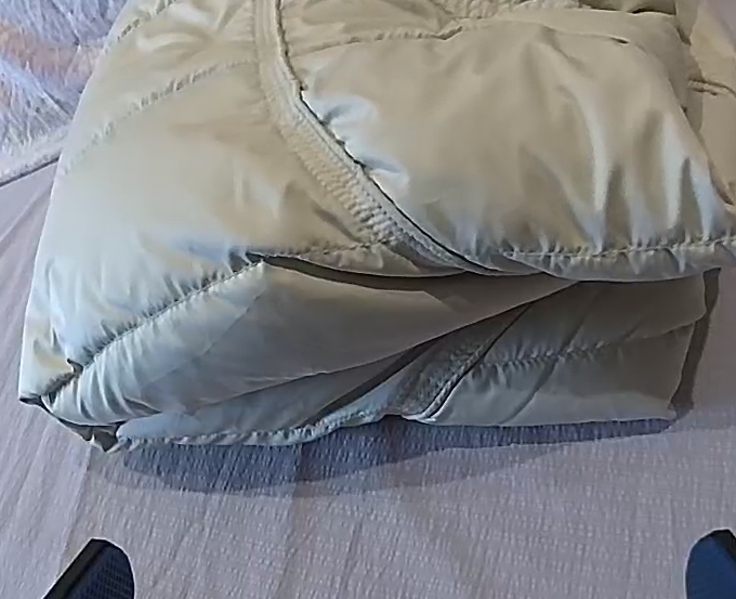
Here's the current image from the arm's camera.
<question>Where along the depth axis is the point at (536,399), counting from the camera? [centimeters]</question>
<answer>21.8 cm.</answer>
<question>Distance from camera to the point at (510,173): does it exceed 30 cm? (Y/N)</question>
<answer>N</answer>
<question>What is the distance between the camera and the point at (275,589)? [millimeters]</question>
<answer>Looks like 239 mm.</answer>
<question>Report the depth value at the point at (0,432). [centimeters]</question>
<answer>Approximately 35.7 cm.</answer>
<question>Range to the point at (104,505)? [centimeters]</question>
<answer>The depth is 29.5 cm.</answer>
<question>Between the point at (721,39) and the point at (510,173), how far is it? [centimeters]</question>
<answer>Somewhere around 13.6 cm.</answer>
